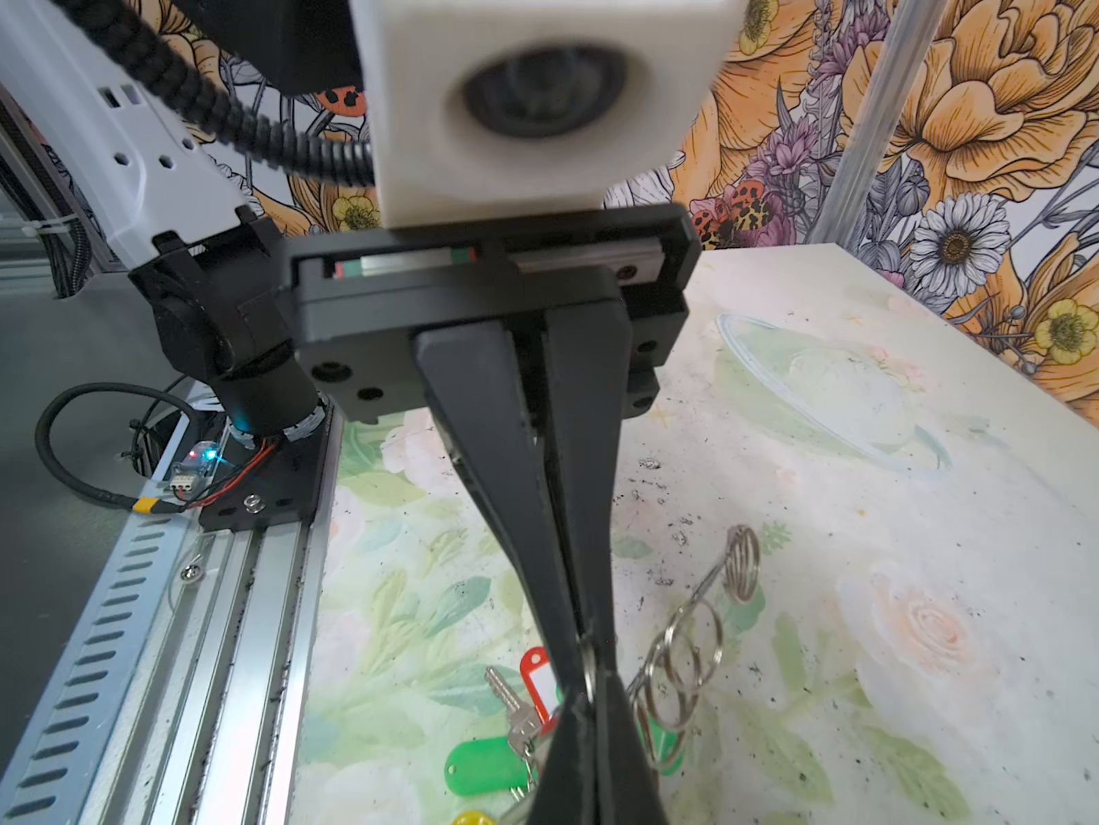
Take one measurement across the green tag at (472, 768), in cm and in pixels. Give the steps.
Actual size: about 3.9 cm
Endpoints: (445, 772), (523, 761)
Size in the image = sqrt((523 - 445)^2 + (772 - 761)^2) = 79 px
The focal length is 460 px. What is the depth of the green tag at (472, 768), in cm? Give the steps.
Distance = focal length * actual size / size in the image = 460 * 3.9 / 79 = 22.7 cm
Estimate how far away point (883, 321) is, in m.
0.577
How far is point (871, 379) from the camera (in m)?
0.492
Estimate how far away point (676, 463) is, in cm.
38.8
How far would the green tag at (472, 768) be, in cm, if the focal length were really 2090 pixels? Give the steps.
Distance = focal length * actual size / size in the image = 2090 * 3.9 / 79 = 103.2 cm
